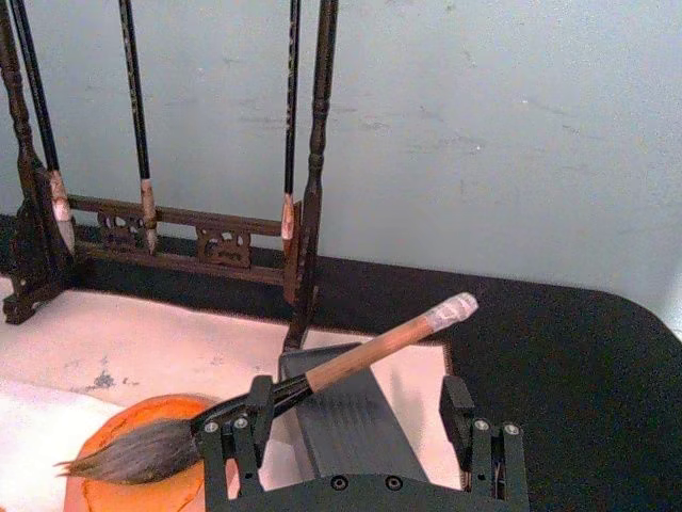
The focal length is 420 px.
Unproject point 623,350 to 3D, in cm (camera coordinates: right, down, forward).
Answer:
(28.0, 9.2, 40.8)

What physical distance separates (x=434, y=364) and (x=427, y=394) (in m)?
0.04

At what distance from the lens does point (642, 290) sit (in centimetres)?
50.9

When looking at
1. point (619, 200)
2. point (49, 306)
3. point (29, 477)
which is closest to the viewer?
point (29, 477)

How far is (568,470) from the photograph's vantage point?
288mm

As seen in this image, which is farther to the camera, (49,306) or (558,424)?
(49,306)

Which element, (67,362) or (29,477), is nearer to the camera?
(29,477)

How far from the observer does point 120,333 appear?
1.223 ft

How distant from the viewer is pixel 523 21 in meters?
0.40

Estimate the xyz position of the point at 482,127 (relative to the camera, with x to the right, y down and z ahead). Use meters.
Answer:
(0.155, -0.139, 0.450)

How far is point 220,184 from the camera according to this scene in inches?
20.47

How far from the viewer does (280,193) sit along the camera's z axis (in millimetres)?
515

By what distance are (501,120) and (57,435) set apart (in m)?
0.48

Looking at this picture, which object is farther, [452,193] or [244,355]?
[452,193]

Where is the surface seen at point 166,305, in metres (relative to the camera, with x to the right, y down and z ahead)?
(-0.169, 0.048, 0.412)

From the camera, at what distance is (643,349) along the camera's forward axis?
1.347 feet

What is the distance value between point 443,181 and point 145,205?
0.32 metres

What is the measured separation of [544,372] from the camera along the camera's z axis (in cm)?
37.3

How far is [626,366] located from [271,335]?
1.087ft

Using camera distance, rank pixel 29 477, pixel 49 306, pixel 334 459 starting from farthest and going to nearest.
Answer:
pixel 49 306 > pixel 29 477 > pixel 334 459

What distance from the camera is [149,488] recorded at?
0.24 metres

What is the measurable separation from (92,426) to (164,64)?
0.38m

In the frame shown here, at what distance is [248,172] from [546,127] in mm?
337
